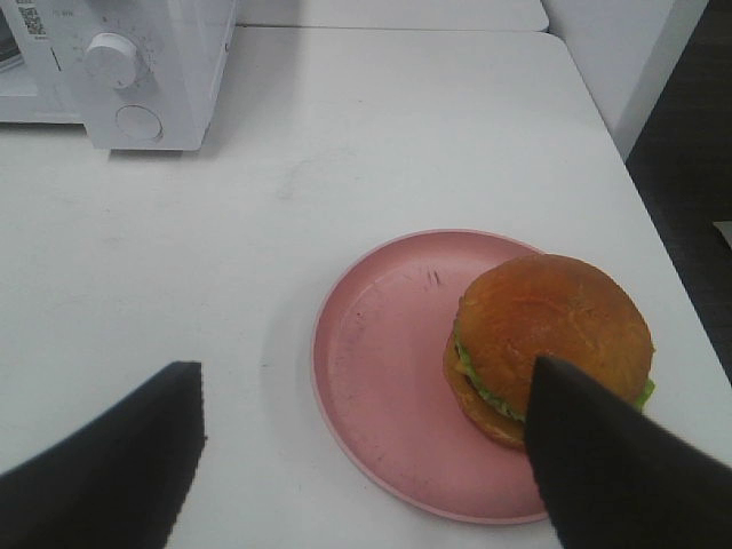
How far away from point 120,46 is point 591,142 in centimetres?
43.0

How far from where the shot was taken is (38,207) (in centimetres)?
48.2

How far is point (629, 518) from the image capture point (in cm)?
8.2

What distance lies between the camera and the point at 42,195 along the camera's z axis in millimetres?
490

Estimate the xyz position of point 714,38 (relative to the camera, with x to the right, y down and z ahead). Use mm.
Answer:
(1360, -837, 2254)

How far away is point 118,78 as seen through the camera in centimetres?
43.3

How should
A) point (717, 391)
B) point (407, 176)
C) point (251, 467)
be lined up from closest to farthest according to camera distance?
point (251, 467)
point (717, 391)
point (407, 176)

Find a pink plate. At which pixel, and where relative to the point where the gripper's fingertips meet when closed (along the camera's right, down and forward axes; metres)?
(383, 353), offset (0.012, 0.040, 0.277)

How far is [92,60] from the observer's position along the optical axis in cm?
42.1

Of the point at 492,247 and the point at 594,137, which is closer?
the point at 492,247

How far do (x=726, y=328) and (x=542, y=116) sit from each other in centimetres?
107.0

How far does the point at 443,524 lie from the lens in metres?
0.332

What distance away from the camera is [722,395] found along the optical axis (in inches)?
15.56

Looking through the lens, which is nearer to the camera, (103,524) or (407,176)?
(103,524)

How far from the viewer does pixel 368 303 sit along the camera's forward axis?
1.379 ft

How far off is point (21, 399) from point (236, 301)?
149 mm

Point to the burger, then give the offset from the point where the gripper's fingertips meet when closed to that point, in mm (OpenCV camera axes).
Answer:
[548, 327], offset (96, 9, 184)

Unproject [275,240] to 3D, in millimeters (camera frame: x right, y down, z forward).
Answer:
(-75, -9, 467)

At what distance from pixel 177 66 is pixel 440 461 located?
1.133ft
